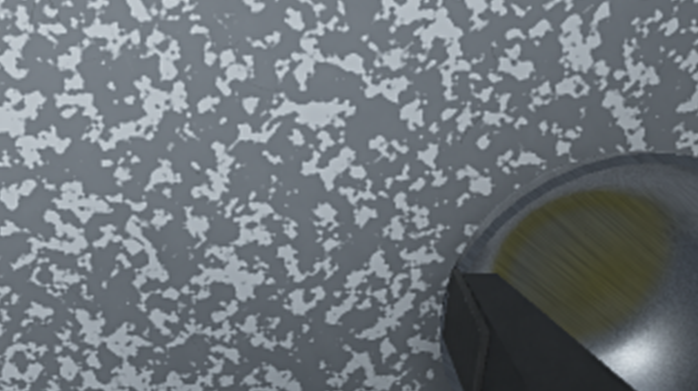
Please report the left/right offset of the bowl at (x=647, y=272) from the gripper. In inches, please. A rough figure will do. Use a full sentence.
Lining my fingers up with the bowl at (x=647, y=272) takes a sideways move of 6 inches to the right.
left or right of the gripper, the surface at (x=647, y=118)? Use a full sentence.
Horizontally, the surface at (x=647, y=118) is offset from the gripper to the right.
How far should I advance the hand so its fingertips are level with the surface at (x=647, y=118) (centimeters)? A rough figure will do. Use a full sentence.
Looking down the gripper's axis, the fingertips are behind the surface at (x=647, y=118) by 13 centimeters.
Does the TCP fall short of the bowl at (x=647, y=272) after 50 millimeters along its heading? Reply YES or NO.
YES
